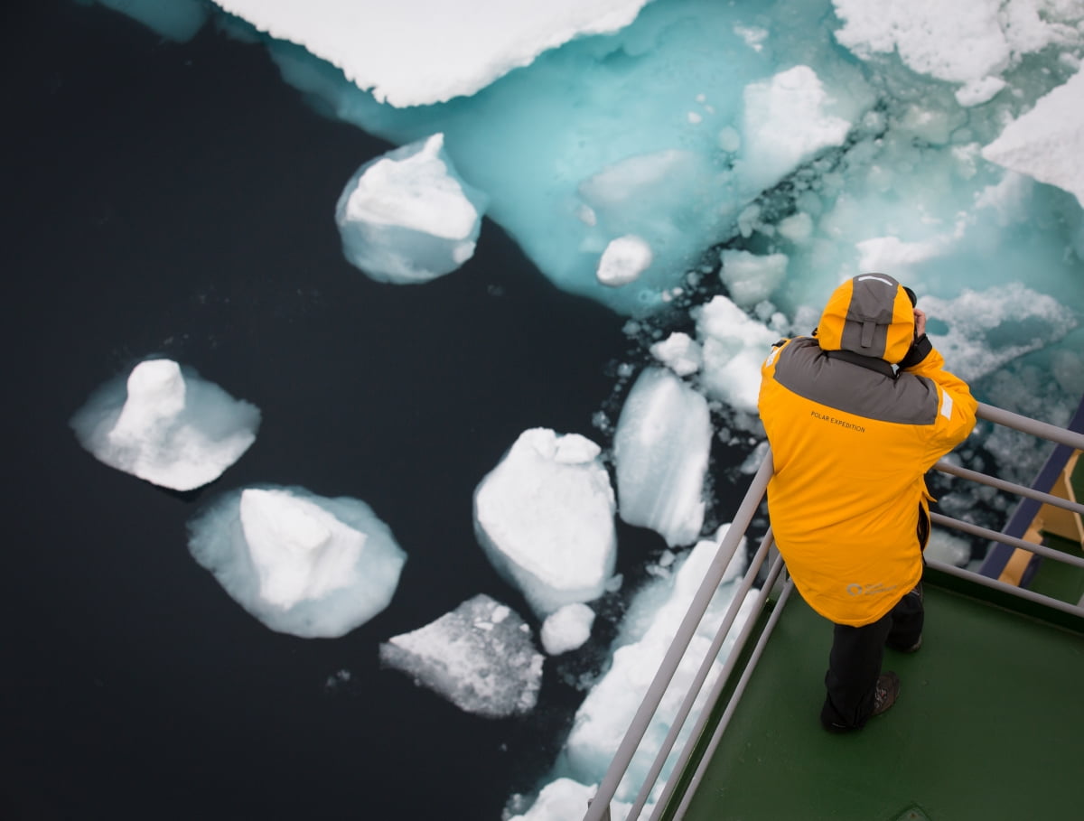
estimated depth of point <79, 656> = 19.8 ft.
closer to viewer point <108, 513> vs the person = The person.
which farther point <826, 363> or point <55, 642> = Point <55, 642>.
distance from point <108, 513> to the person at <858, 478> = 11.8 ft.
point <826, 363>–point <55, 642> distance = 12.1 ft.
